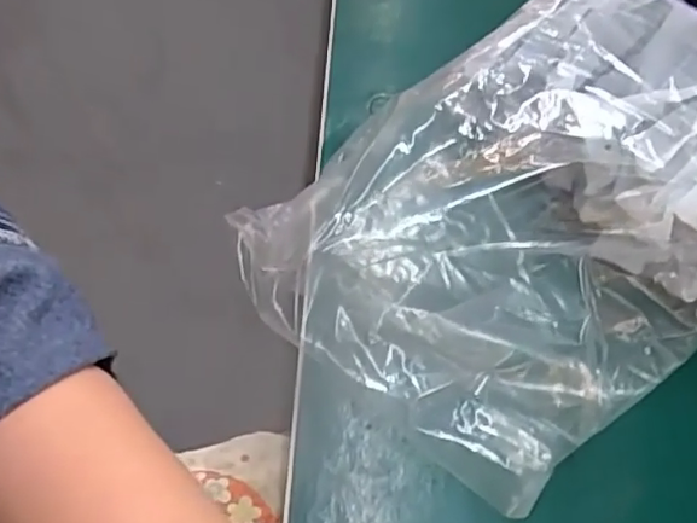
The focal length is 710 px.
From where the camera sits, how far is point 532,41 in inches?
14.92

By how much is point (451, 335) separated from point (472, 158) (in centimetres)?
8.8

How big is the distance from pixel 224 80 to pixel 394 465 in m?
1.44

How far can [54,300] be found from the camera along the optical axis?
280 mm

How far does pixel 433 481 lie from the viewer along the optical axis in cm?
32.7

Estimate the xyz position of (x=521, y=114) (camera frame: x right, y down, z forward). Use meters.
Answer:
(0.087, -0.074, 0.352)

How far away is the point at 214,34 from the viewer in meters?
1.61

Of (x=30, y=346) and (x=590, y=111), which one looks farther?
(x=590, y=111)

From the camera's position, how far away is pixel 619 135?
339mm

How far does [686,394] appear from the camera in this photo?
41.3 centimetres

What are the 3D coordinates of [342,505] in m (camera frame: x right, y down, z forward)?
(-0.002, 0.107, 0.319)

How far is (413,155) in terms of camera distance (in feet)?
1.12

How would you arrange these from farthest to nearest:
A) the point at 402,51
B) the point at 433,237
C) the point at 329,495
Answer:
the point at 402,51, the point at 433,237, the point at 329,495

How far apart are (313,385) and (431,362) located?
2.33 inches

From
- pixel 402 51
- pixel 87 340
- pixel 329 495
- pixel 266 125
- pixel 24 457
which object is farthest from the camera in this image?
pixel 266 125

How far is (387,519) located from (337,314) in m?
0.10

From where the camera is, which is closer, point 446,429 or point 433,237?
point 446,429

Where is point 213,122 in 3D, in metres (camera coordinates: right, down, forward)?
(-0.299, -0.311, 1.616)

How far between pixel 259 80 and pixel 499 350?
1389 mm

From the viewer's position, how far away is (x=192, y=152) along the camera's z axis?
1.63m

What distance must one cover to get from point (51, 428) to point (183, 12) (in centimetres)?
147.6

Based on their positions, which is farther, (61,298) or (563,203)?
(563,203)

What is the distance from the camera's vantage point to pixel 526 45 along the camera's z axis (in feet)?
1.24
